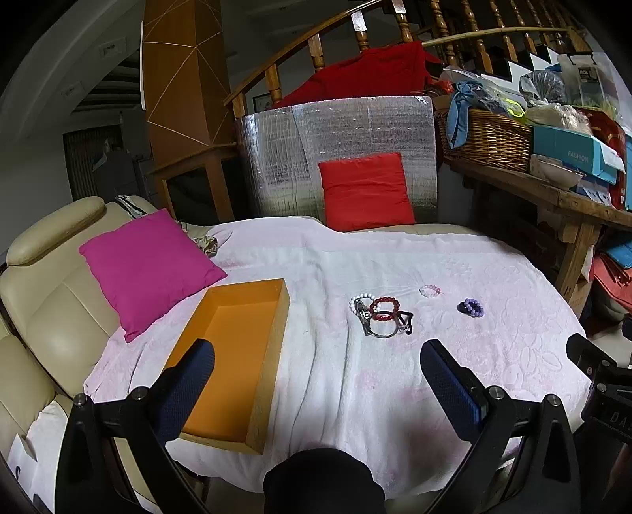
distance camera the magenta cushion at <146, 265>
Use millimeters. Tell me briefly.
Approximately 602 mm.
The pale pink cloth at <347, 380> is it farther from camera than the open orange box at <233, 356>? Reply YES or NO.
NO.
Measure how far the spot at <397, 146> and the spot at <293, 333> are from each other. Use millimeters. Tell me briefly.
Somewhere around 1039 mm.
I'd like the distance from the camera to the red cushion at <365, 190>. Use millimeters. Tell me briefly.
Estimated at 1037 mm.
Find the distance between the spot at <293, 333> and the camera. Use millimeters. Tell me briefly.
About 478 mm from the camera.
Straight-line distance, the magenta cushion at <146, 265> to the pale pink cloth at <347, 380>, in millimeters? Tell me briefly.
About 638 mm apart.
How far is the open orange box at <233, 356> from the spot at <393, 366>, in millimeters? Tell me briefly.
Roughly 297 mm in a straight line.
